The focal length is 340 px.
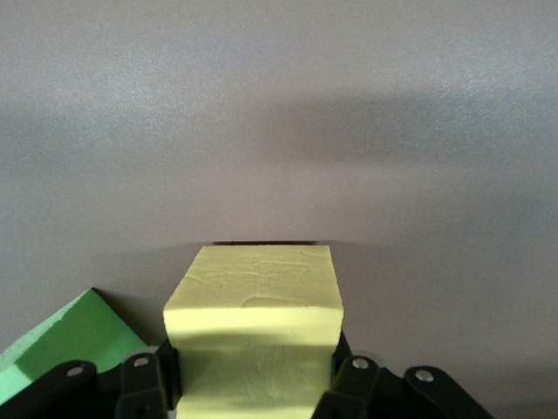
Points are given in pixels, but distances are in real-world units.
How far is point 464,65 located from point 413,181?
0.058 meters

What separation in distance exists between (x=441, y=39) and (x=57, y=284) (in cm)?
23.5

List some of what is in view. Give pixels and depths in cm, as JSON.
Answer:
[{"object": "yellow cube", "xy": [254, 335], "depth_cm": 11.6}]

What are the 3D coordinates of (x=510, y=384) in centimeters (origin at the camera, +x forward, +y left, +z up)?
(20.8, -14.2, -10.6)

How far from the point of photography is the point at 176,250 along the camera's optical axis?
7.18 inches

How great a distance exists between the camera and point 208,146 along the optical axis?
16.7 cm

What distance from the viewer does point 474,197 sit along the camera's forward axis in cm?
17.4

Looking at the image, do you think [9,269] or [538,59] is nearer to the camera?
[538,59]

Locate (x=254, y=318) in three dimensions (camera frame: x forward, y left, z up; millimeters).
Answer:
(114, 9, -36)

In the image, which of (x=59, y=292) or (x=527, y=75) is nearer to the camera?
(x=527, y=75)

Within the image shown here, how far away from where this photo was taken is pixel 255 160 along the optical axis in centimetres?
16.9

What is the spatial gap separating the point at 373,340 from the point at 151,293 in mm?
131

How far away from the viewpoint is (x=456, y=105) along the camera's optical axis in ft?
0.531

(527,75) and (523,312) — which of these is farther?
(523,312)

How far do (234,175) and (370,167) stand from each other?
6.9 centimetres

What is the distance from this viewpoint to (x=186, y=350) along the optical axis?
12.0 cm

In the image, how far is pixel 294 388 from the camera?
122mm

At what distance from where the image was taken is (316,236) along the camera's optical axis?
0.180 m
